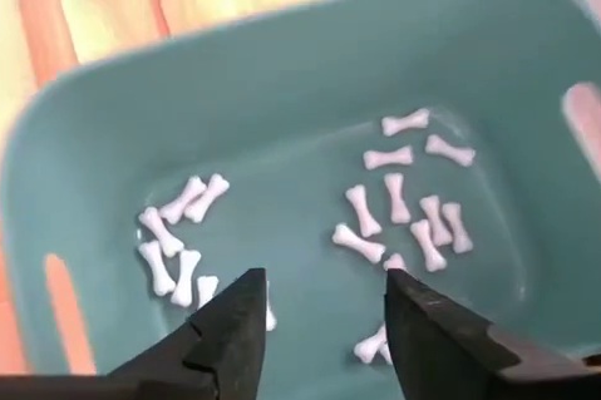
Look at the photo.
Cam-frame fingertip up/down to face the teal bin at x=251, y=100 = up
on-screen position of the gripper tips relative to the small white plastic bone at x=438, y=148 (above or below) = below
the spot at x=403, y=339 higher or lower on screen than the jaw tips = lower
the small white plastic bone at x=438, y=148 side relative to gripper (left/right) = right
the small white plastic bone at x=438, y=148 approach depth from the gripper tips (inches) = 4
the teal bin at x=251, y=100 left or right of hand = left
